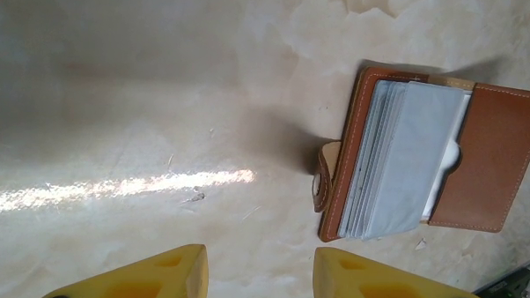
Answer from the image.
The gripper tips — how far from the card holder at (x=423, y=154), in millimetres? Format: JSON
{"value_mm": 153}

